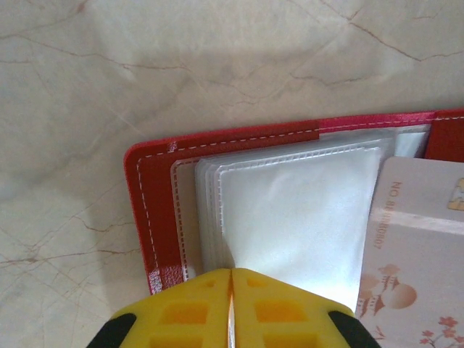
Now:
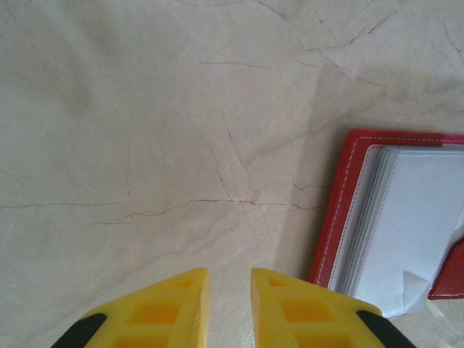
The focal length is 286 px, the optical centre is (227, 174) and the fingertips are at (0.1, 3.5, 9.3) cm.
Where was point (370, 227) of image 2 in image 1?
[221, 256]
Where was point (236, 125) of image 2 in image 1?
out of view
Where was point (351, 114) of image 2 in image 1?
[141, 120]
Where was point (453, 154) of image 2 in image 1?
[326, 152]
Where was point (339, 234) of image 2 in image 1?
[177, 270]
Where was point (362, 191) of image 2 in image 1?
[189, 218]
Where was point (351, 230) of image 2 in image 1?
[196, 263]
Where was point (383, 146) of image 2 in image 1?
[197, 160]
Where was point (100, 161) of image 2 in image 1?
out of view
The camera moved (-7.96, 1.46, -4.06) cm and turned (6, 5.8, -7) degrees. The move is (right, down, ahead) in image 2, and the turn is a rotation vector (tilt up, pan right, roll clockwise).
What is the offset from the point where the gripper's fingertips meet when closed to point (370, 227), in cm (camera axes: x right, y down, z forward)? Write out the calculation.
Match in image 1: (221, 256)
Lens distortion: small
Corrected for the turn = (221, 256) rotated by (-6, -5.8, 7) degrees = (179, 287)
Shift in x = 179 - 370 = -191 px
Pixels from centre = 179 - 227 = -48 px
Depth = (focal length × move right - pixels from centre × move ahead) / shift = (286 × (-7.96) - (-48) × (-4.06)) / (-191) = (-2276.56 - 194.88) / (-191) = -2471.44 / (-191) = 12.9 cm
Right of the camera = (x - centre x) × depth / focal length = (370 - 227) × 12.9 / 286 = 6.5 cm
Down from the camera = (y - centre y) × depth / focal length = (227 - 174) × 12.9 / 286 = 2.4 cm
From the fingertips = (right, down, depth) - fingertips = (6.5, 2.4, 12.9) - (0.1, 3.5, 9.3) = (6.4, -1.1, 3.6) cm
Is that point where the fingertips would close? no
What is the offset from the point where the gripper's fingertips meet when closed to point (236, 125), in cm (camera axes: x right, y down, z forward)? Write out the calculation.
Match in image 1: out of view, so can't triangulate
Estimated depth ≈ 10.1 cm
Right of the camera = (x - centre x) × depth / focal length = (236 - 227) × 10.1 / 286 = 0.3 cm
Down from the camera = (y - centre y) × depth / focal length = (125 - 174) × 10.1 / 286 = -1.7 cm
From the fingertips = (right, down, depth) - fingertips = (0.3, -1.7, 10.1) - (0.1, 3.5, 9.3) = (0.2, -5.2, 0.8) cm
Is that point where the fingertips would close? no
